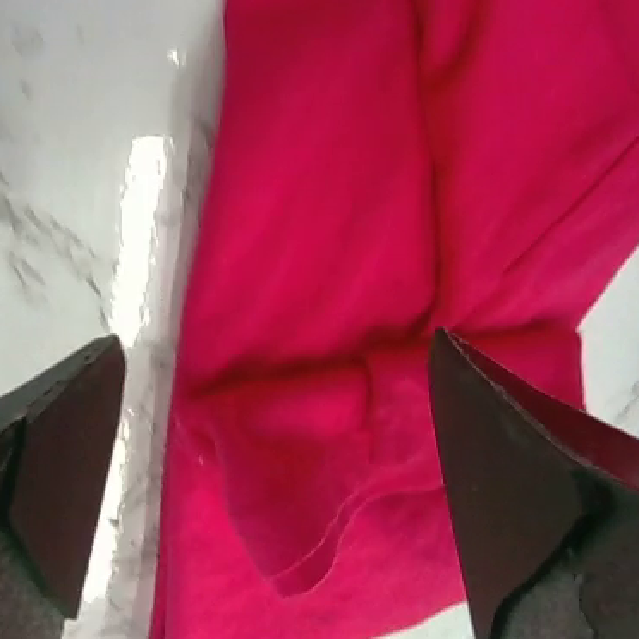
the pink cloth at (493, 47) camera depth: 7 inches
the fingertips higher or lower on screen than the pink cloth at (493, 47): lower
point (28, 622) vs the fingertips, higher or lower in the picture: lower
